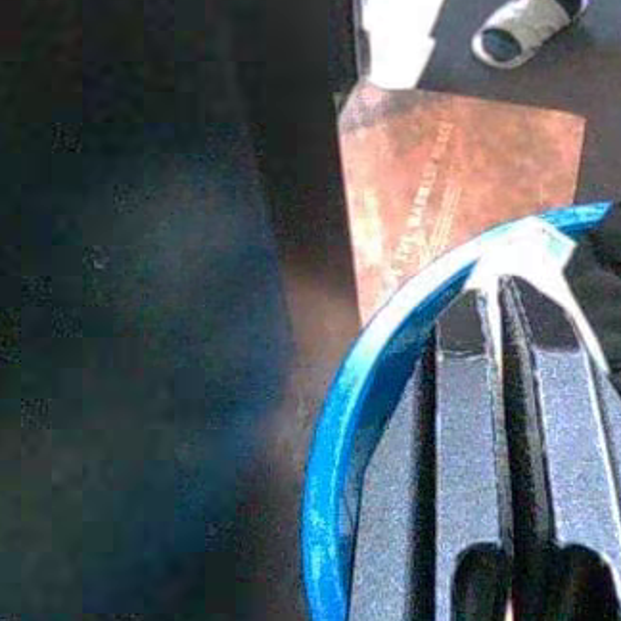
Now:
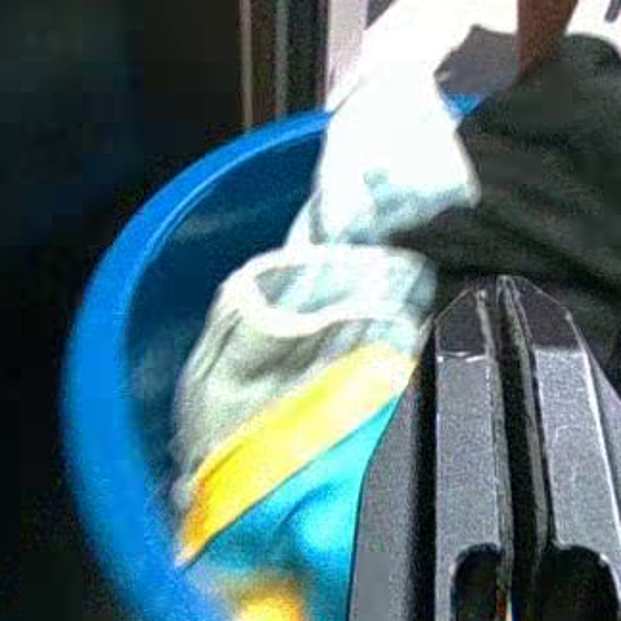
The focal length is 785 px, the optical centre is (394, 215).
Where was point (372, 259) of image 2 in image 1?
hidden
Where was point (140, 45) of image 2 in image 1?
[276, 243]
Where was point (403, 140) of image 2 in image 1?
hidden
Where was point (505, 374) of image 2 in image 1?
on the gripper
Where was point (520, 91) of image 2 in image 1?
out of view
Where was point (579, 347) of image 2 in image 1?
on the gripper
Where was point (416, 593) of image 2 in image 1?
on the gripper
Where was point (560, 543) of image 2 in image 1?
on the gripper
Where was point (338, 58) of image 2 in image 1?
out of view
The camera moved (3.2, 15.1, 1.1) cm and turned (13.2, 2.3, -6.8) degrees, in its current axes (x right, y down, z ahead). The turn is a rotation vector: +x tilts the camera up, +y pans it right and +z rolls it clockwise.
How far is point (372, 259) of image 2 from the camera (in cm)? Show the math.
Same point in image 1: hidden, so can't triangulate
Depth by eye ≈ 26.9 cm
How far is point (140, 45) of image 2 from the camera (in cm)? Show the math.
Same point in image 1: (276, 243)
Lens distortion: small
With the camera's turn undone = (276, 243) rotated by (-13.2, -2.3, 6.8) degrees = (225, 412)
Disparity in y = 412 - 45 = 367 px
Pixels from centre = 412 - 215 = 197 px
Depth = (focal length × move down - pixels from centre × move ahead) / disparity = (785 × 15.1 - 197 × 1.1) / 367 = (11853.5 - 216.7) / 367 = 11636.8 / 367 = 31.7 cm
